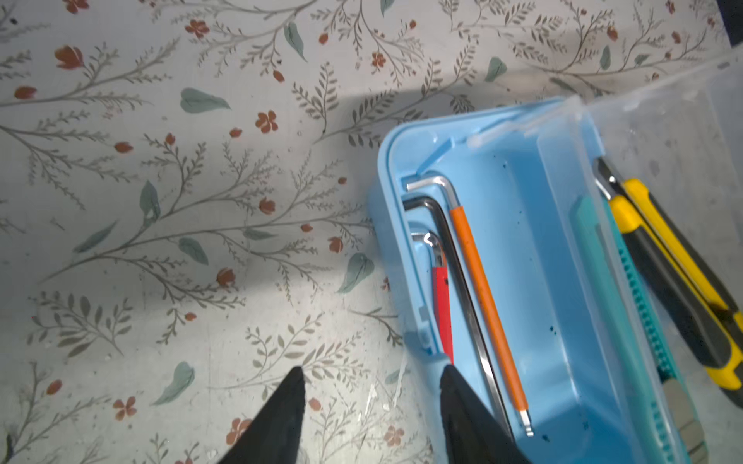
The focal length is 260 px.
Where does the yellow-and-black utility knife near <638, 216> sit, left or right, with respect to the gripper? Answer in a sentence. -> Aligning the TCP with the yellow-and-black utility knife near <638, 216> requires a shift to the right.
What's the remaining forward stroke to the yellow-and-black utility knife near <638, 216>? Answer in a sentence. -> Measured along the approach axis, the fingertips are short of the yellow-and-black utility knife near <638, 216> by 7.5 centimetres.
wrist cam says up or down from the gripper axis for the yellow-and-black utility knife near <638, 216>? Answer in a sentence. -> To be aimed dead at the yellow-and-black utility knife near <638, 216>, I should move in my camera view up.
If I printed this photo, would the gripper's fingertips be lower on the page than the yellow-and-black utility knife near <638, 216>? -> Yes.
